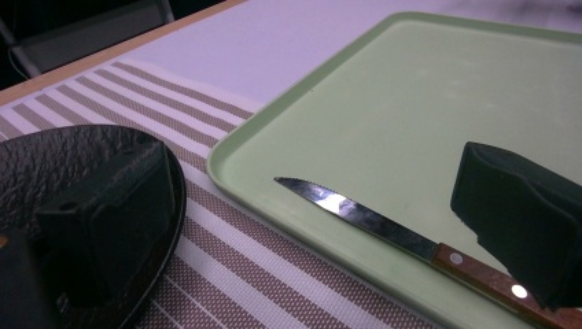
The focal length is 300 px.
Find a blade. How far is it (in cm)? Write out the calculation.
Position in the image: (358, 215)
Edge pixels: (282, 177), (433, 252)
Span in pixels = √((433 - 282)² + (252 - 177)²) = 169 px
Actual span ≈ 10.5 cm
Depth = focal length × actual span / span in pixels = 300 × 10.5 / 169 = 18.6 cm
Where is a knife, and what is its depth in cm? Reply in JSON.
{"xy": [492, 283], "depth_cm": 14.3}
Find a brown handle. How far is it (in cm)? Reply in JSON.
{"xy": [461, 266], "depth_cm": 14.9}
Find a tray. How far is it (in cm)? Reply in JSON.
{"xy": [444, 81], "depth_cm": 29.4}
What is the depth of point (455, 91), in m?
0.281
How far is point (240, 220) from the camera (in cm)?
19.2
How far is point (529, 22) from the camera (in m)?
0.389
